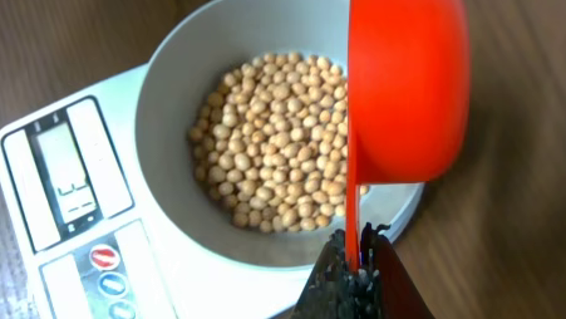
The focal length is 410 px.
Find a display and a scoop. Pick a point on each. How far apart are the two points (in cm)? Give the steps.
Display: at (74, 195), depth ~ 21.0 cm
Scoop: at (408, 37), depth ~ 9.5 cm
Difference in the image plane ~ 16.6 cm
Depth difference = 21.0 - 9.5 = 11.5 cm
Total distance = sqrt(difference in the image plane**2 + depth difference**2) = sqrt(16.6**2 + 11.5**2) = 20.2 cm
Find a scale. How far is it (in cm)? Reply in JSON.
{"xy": [132, 290], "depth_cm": 19.9}
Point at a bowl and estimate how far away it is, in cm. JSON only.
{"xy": [271, 18], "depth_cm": 18.8}
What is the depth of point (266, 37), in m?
0.197
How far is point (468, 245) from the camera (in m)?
0.240
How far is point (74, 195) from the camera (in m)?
0.210
